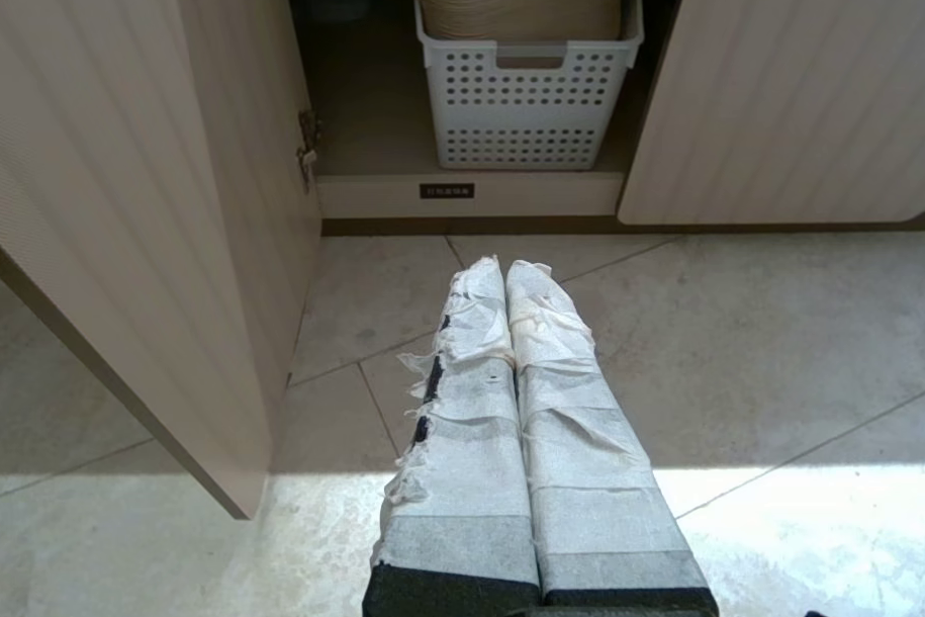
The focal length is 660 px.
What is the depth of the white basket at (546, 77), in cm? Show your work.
Real size ≈ 24.1 cm
Edges: (431, 96), (633, 63)
Apparent size = √((633 − 431)² + (96 − 63)²) = 205 px
Distance = focal length × real size / apparent size = 660 × 24.1 / 205 = 77.6 cm
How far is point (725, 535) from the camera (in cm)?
71.2
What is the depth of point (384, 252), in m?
0.93
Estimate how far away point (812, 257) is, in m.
0.92
